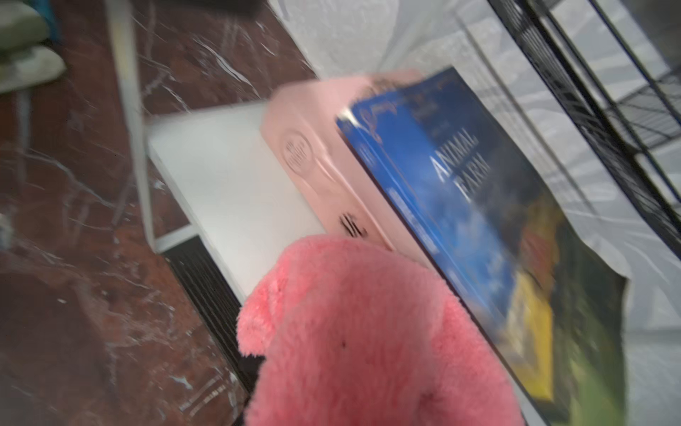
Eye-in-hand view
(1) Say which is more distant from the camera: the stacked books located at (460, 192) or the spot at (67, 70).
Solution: The spot at (67, 70)
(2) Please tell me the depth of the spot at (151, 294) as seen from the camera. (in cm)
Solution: 22.8 centimeters
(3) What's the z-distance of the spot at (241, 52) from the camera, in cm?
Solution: 41.2 centimeters
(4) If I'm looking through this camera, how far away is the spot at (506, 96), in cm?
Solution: 36.3 centimeters
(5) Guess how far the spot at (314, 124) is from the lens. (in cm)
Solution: 12.3 centimeters
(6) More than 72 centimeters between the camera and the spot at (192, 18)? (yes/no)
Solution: No
